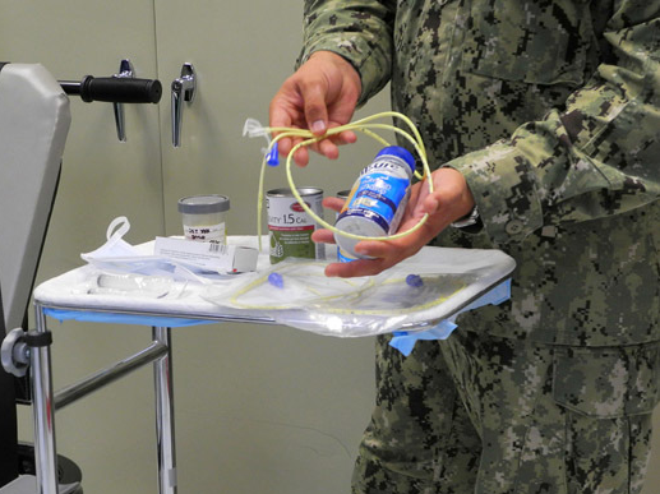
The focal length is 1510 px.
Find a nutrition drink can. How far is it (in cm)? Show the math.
Location: (375, 199)
Endpoints: (340, 259), (405, 148)
Apparent size = √((405 − 340)² + (259 − 148)²) = 129 px
Real size ≈ 14.9 cm
Depth = focal length × real size ÷ apparent size = 1510 × 14.9 ÷ 129 = 174.4 cm
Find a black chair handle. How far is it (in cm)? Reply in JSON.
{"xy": [68, 86], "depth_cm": 230.4}
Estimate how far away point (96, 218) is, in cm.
295.6
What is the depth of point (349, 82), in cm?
204.7
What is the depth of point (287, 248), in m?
1.98
